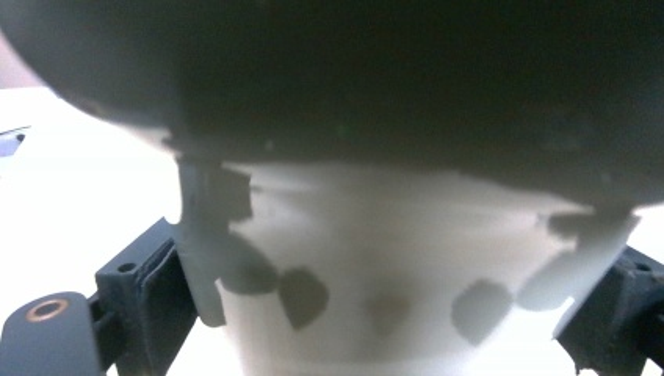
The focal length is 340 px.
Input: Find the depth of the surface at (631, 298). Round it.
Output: 6 centimeters, roughly.
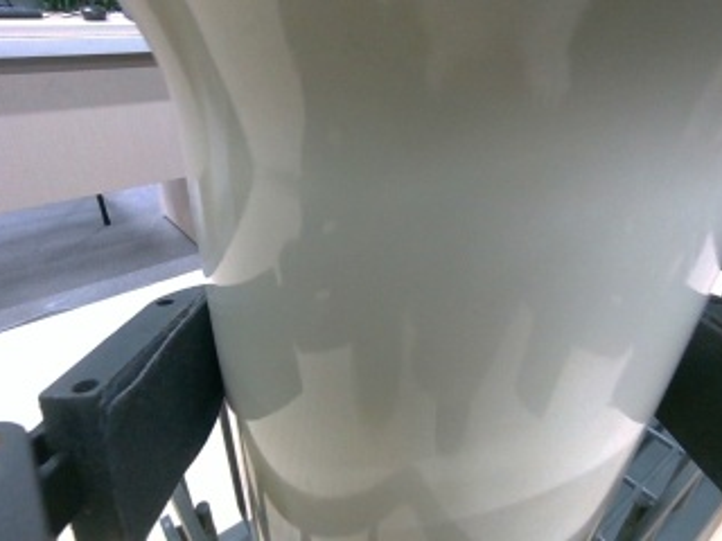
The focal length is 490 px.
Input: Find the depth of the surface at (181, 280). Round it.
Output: 37 centimeters, roughly.
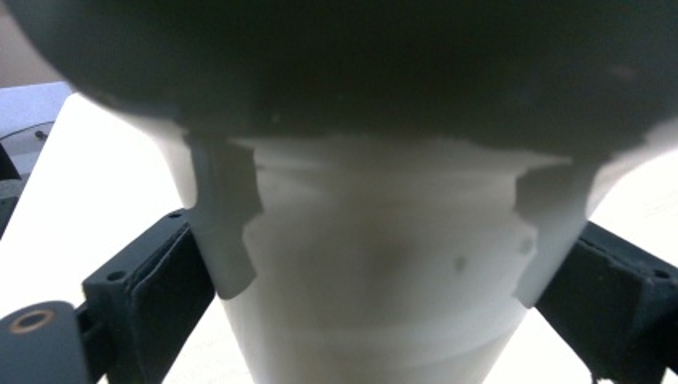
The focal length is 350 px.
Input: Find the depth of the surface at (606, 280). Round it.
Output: 7 centimeters, roughly.
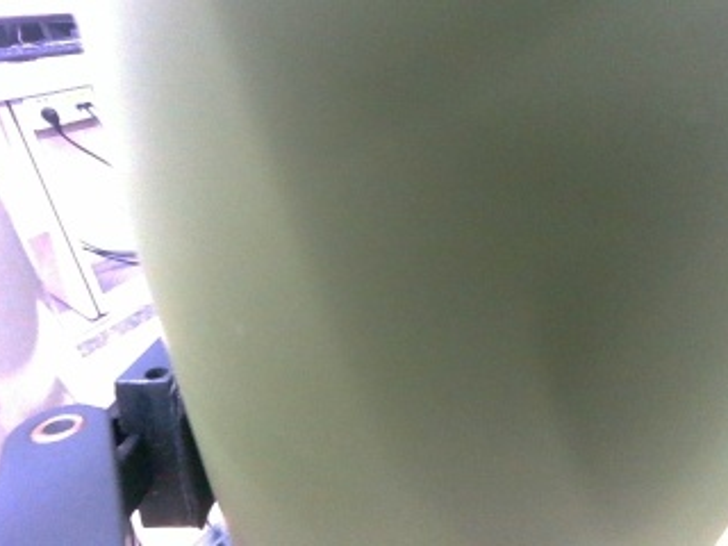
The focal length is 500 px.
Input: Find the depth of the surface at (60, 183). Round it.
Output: 140 centimeters, roughly.
